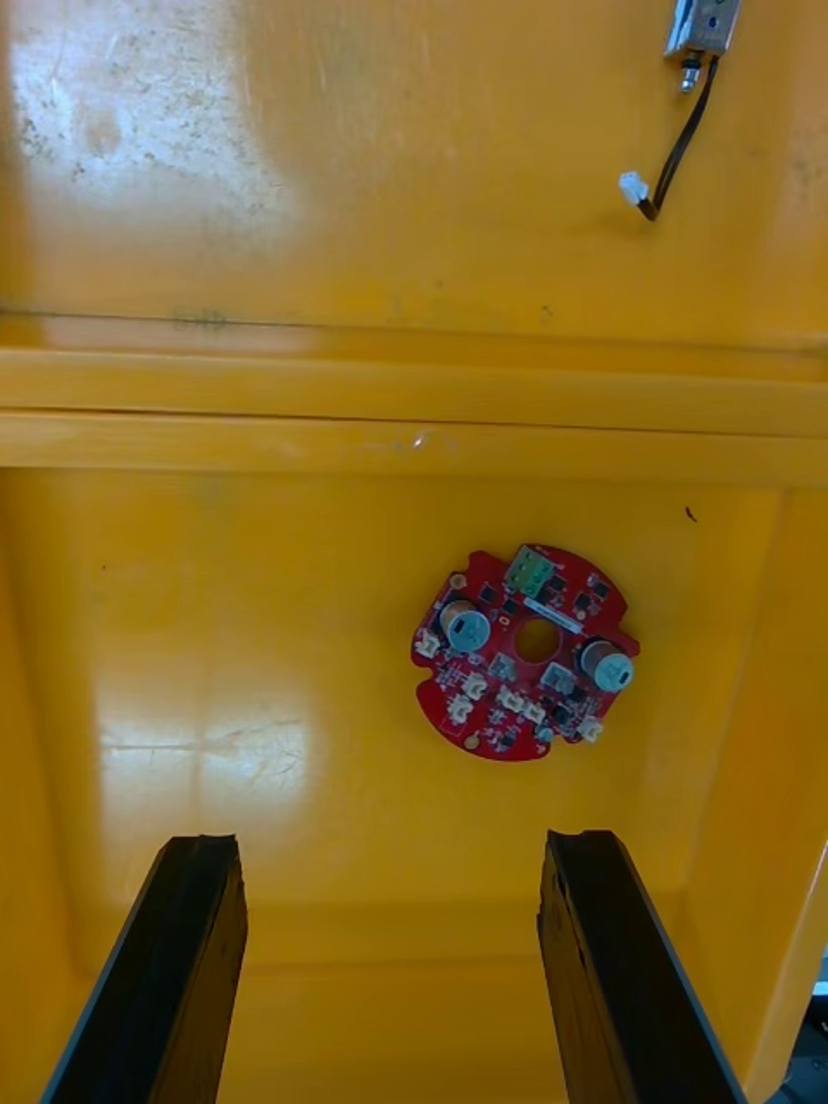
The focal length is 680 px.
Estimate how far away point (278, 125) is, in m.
0.212
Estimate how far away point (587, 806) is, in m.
0.315
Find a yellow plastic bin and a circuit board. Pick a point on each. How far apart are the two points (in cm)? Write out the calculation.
Yellow plastic bin: pixel (233, 235), depth ≈ 22.2 cm
Circuit board: pixel (482, 683), depth ≈ 27.0 cm
Gap in the image plane ≈ 18.0 cm
Depth gap = 27.0 − 22.2 = 4.8 cm
Total distance = √(gap in the image plane² + depth gap²) = √(18.0² + 4.8²) = 18.6 cm
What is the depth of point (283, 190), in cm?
21.8
